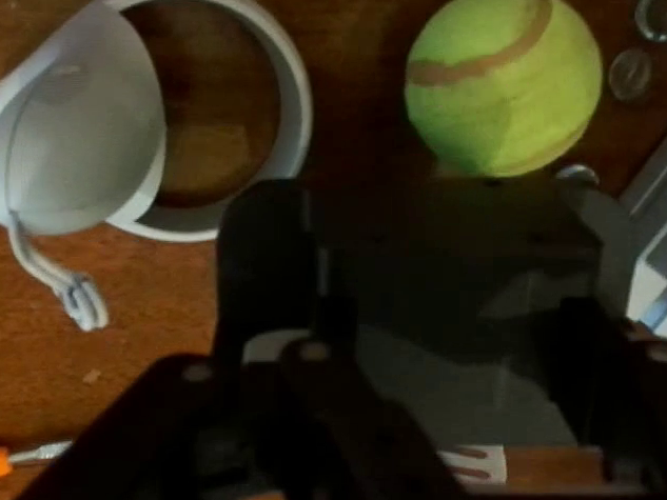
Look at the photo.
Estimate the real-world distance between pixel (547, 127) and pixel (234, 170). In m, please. 0.126 m.
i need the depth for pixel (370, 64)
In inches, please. 11.4 in.
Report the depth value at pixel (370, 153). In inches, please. 11.9 in.
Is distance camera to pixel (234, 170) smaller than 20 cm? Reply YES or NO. NO.
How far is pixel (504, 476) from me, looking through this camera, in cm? 33.1 cm.
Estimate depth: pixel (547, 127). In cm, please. 21.9 cm.
